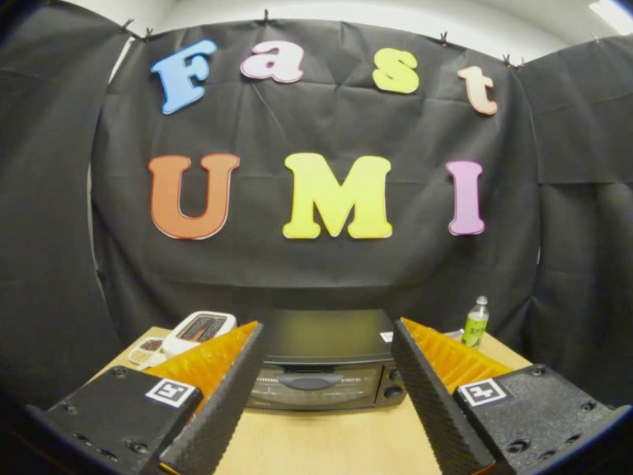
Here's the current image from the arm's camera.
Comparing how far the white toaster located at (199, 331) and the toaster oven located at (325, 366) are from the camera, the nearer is the toaster oven.
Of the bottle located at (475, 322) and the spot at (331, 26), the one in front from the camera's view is the bottle located at (475, 322).
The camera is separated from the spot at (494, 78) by 81.8 cm.
